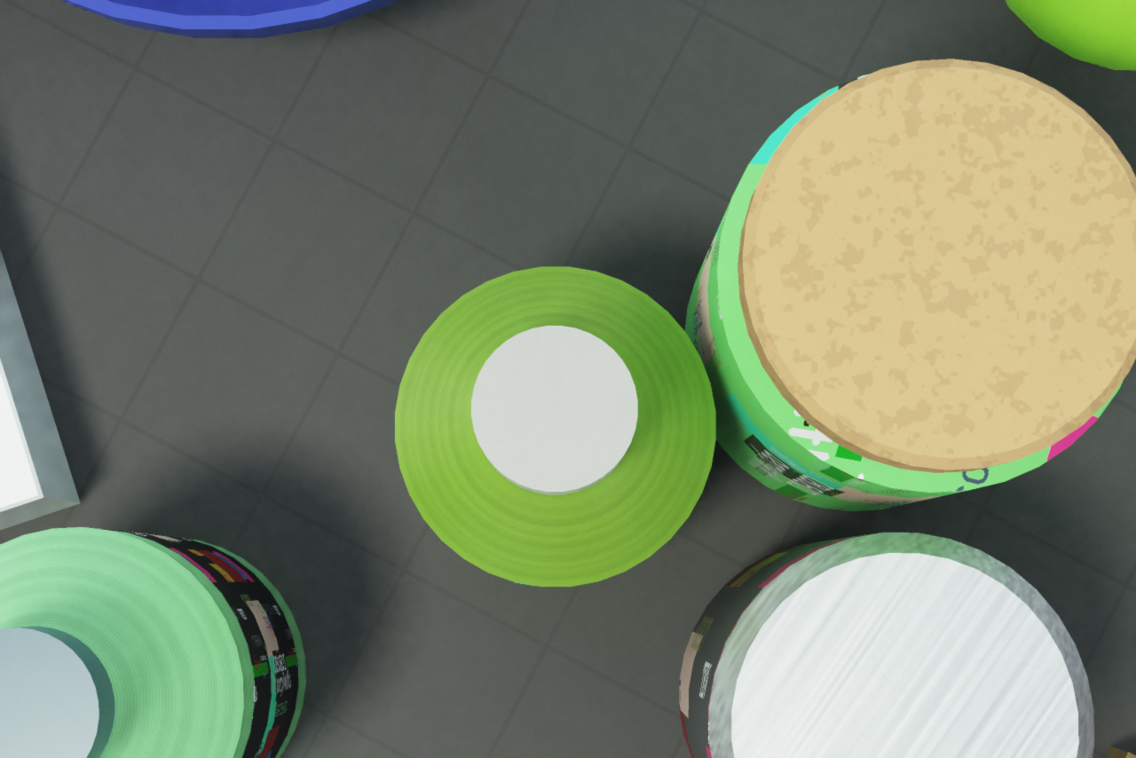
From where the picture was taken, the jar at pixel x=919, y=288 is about 15 in away.
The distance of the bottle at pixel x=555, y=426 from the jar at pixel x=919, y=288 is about 3 in.
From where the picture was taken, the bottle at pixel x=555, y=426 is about 15 in away.
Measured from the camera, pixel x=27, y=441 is 19 in away.
